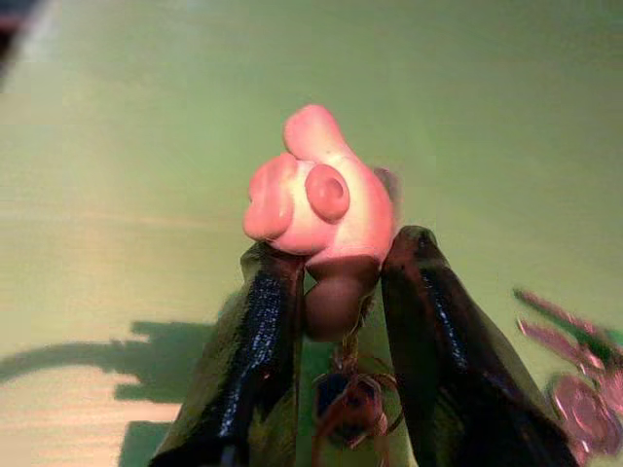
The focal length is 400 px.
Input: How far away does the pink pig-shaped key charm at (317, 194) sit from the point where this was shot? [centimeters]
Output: 8.2 cm
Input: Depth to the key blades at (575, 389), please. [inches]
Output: 4.9 in
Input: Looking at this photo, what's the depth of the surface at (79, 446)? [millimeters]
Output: 92 mm
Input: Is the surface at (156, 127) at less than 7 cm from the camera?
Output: no
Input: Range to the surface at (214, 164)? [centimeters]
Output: 14.4 cm
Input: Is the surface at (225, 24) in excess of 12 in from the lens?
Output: no
